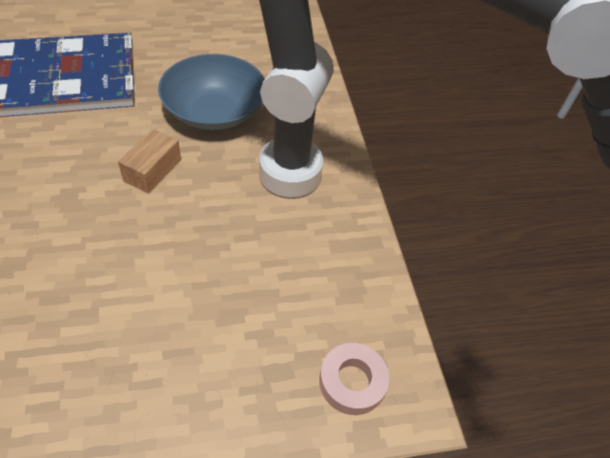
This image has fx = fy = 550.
How far away does the block at [150, 160] sit from the point where this was shot, in centimetres?
Answer:
64.0
Say the depth of the bowl at [212, 91]. Measure in centimetres.
Answer:
77.0
What's the distance to the book at [48, 75] from the camera position, in centimetres?
Answer:
74.6
